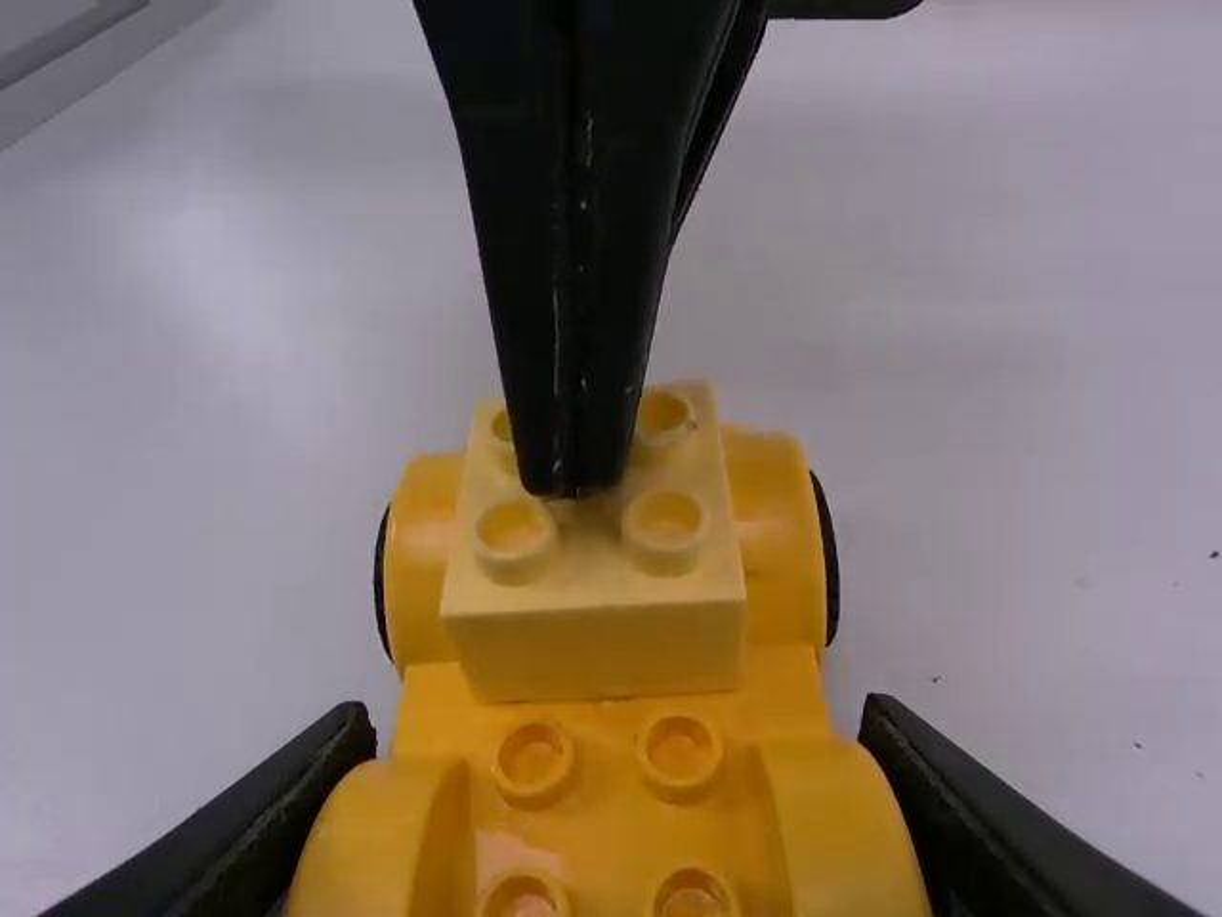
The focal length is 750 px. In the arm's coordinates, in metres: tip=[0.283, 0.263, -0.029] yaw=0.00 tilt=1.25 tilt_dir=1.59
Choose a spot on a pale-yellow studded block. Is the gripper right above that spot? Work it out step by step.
Pale-yellow studded block: pixel (602, 640)
Going straight down, the gripper lands at: (618, 742)
Gap right in the image ≈ -0.001 m
Gap up in the image ≈ 0.003 m
Image right, in the arm's axes = (cos(yaw), sin(yaw)) = (cos(0.00), sin(0.00)) = (1.000, 0.000)
Image up, in the arm's axes = (-sin(yaw), cos(yaw)) = (0.000, 1.000)
Move = gap right * image right + gap up * image up = -0.001 * (1.000, 0.000) + 0.003 * (0.000, 1.000) = (-0.001, 0.003) m
Goal = tip + move = (0.283, 0.263) + (-0.001, 0.003) = (0.282, 0.266) m
Length of the move = sqrt((-0.001)^2 + 0.003^2) = 0.003 m
Lined up (within 0.02 m)? 0.003 < 0.02, so yes
